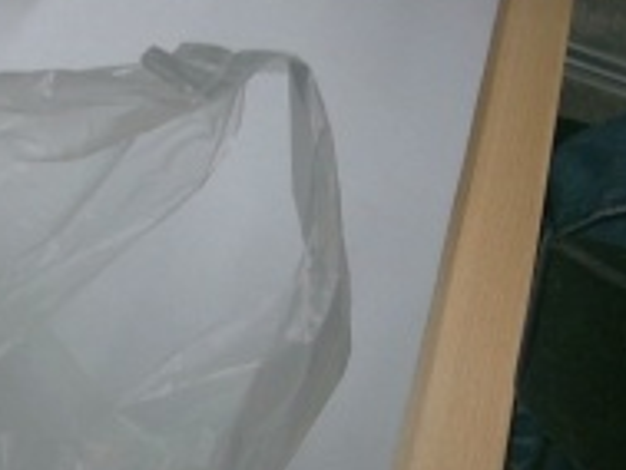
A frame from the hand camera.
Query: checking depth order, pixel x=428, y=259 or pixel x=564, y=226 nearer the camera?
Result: Pixel x=428, y=259 is closer to the camera.
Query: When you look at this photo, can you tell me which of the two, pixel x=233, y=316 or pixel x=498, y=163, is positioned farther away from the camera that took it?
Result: Pixel x=498, y=163 is further away.
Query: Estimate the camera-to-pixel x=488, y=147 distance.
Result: 11.6 in from the camera.
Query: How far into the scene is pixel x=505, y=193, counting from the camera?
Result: 11.1 in, roughly.
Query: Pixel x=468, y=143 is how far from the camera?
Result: About 11.6 in from the camera.
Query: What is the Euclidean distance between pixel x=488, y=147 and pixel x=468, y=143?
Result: Estimated: 0.3 in.
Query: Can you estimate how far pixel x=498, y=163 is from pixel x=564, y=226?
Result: Roughly 1.7 in.
